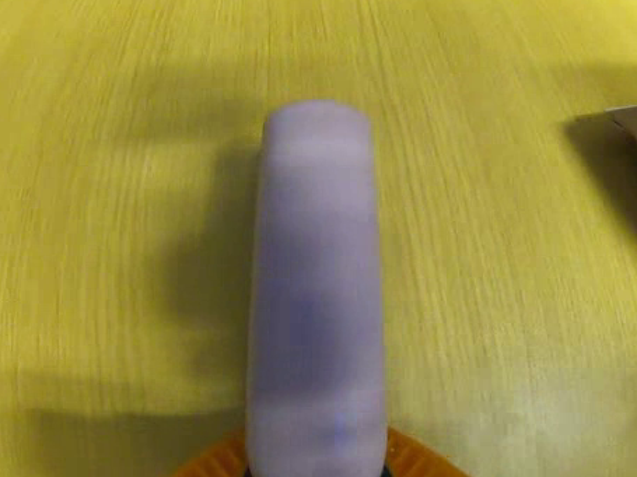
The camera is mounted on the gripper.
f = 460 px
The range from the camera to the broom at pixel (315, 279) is 12 centimetres.
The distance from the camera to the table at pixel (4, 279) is 17 centimetres.
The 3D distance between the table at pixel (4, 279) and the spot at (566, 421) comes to 26 centimetres.
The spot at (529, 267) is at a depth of 17 centimetres.
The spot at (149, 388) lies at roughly 16 centimetres from the camera.
